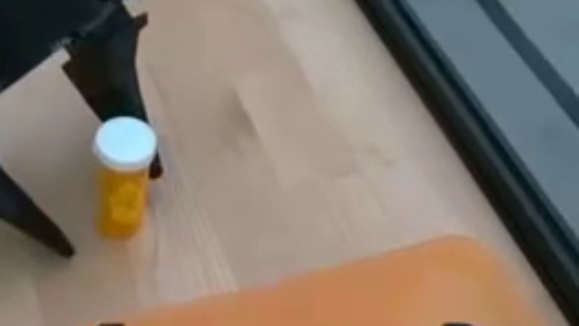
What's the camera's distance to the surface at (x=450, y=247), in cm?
30.2 cm.
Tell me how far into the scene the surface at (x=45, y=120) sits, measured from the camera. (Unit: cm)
37.8 cm.
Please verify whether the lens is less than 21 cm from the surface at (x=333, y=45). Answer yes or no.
No.
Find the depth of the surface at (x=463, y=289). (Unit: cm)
32.2 cm.
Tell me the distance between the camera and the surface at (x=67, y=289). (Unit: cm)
31.7 cm.
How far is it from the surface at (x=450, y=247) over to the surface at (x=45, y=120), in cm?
22.0 cm.
